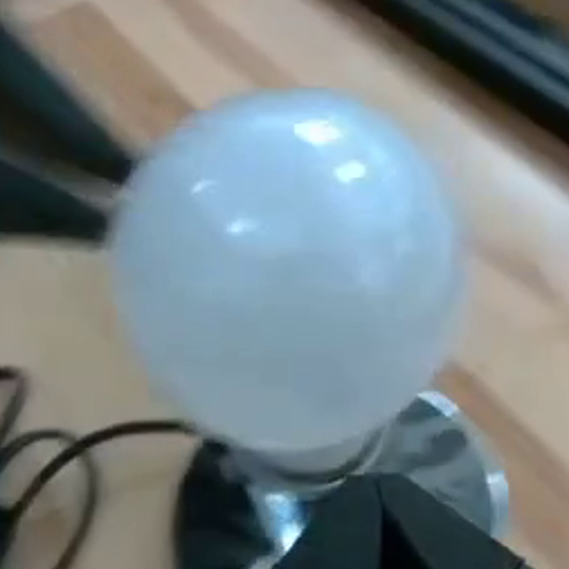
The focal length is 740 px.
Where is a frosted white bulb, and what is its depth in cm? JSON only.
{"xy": [286, 230], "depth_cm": 11.0}
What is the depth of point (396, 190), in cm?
11.5
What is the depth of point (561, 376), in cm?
24.9
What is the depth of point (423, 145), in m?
0.316
